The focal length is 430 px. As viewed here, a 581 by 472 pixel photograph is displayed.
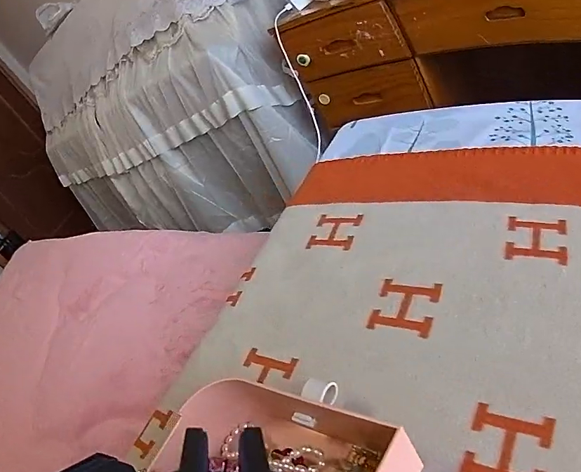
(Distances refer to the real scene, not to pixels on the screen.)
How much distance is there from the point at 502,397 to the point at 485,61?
940 mm

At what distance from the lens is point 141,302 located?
72.5 centimetres

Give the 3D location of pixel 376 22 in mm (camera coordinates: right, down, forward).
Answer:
(212, -501, 899)

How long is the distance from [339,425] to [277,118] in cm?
110.3

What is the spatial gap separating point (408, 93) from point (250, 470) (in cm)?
105.3

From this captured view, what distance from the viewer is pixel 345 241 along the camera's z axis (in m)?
0.36

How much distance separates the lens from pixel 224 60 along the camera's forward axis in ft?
3.66

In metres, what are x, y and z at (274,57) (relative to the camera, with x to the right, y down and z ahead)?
(-0.031, -0.525, 1.186)

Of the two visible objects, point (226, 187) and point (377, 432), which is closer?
point (377, 432)

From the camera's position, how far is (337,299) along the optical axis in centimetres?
31.2

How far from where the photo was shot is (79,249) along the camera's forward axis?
1123mm

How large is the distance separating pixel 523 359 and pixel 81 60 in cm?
187.2

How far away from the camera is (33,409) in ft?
2.17

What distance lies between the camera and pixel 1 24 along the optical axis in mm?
2226

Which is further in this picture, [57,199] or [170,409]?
[57,199]

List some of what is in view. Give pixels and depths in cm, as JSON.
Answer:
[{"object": "orange-lettered blanket", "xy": [536, 336], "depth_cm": 21.3}]

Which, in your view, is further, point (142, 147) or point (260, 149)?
point (142, 147)

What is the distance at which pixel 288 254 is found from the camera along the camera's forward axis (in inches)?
15.09
